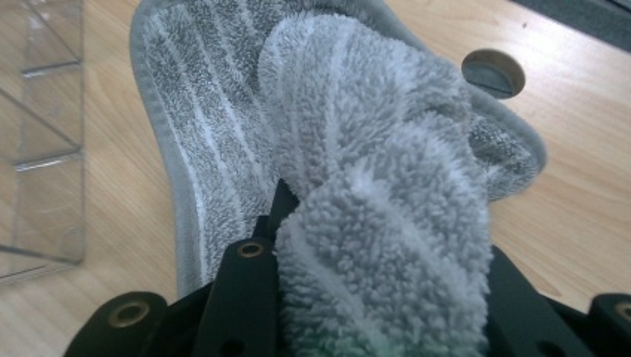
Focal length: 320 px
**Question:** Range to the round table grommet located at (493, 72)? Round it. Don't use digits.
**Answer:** twenty-seven centimetres

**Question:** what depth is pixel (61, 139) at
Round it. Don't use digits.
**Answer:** twenty-three centimetres

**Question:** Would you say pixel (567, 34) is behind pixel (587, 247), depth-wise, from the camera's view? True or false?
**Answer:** true

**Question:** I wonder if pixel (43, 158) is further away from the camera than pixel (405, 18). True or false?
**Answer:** false

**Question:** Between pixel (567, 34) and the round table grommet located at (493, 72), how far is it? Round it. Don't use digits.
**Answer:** eight centimetres

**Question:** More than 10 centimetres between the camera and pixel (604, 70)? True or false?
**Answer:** true

